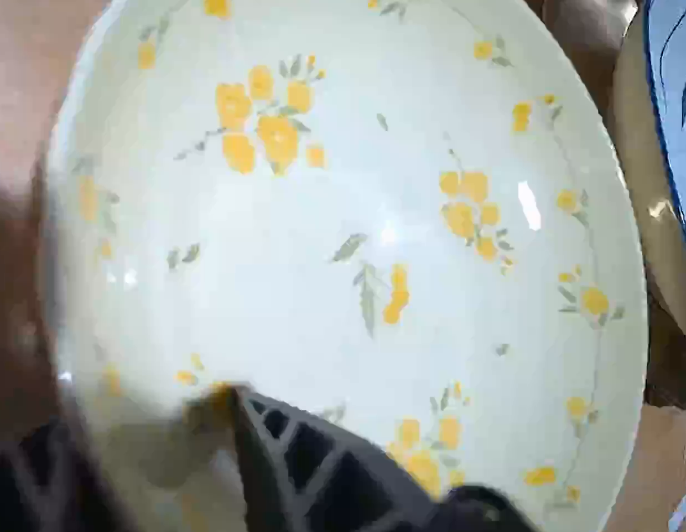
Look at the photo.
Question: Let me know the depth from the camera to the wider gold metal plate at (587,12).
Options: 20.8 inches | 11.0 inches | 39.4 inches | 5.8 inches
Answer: 11.0 inches

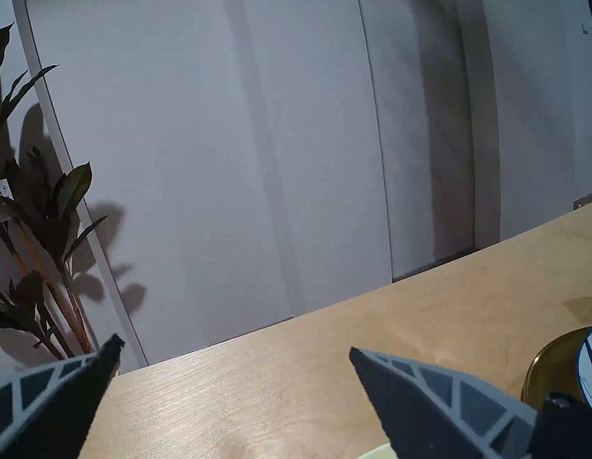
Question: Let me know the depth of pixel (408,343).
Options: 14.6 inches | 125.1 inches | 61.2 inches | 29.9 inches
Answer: 14.6 inches

